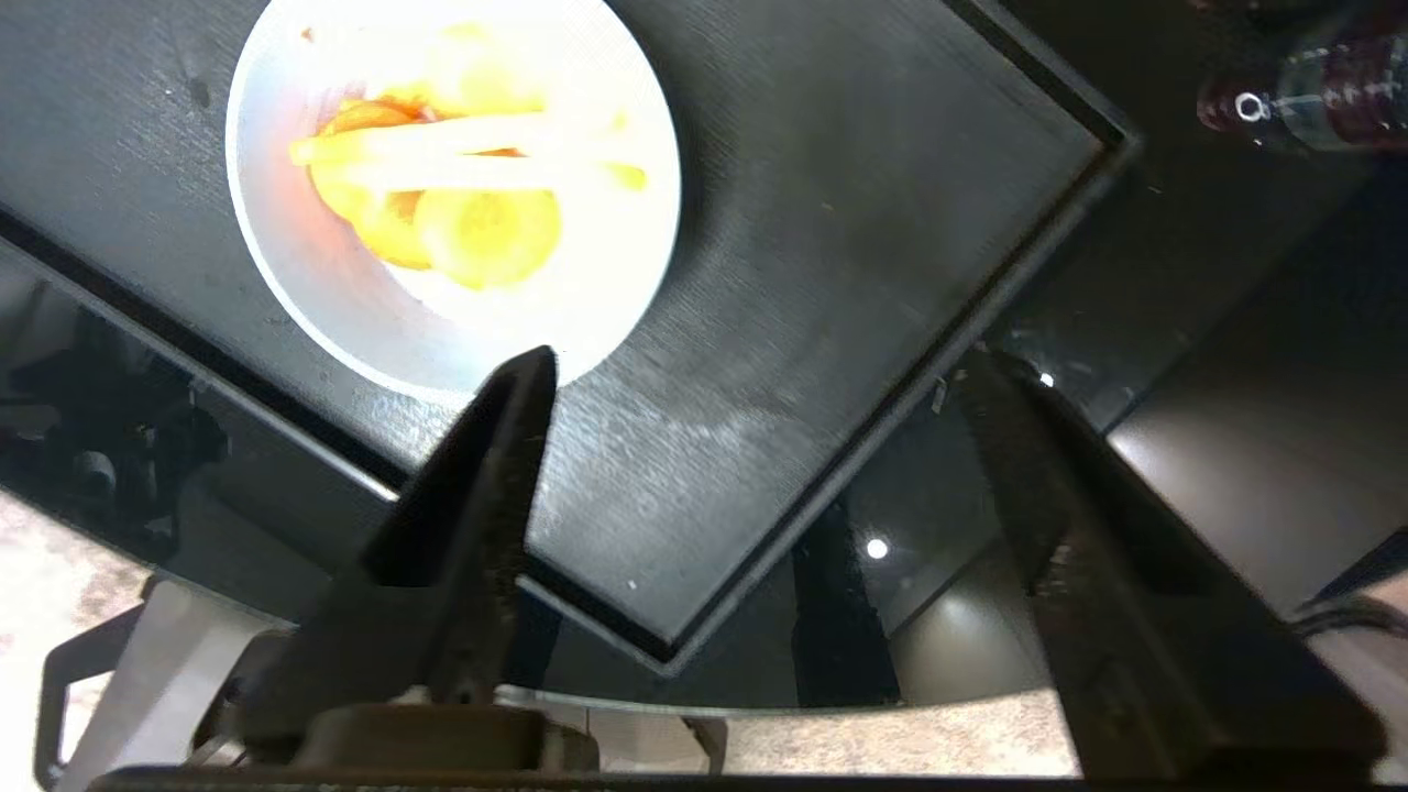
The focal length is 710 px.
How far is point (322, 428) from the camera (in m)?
0.263
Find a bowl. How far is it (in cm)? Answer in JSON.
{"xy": [422, 333], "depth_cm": 22.9}
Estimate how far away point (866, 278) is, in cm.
24.3
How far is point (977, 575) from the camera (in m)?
0.273
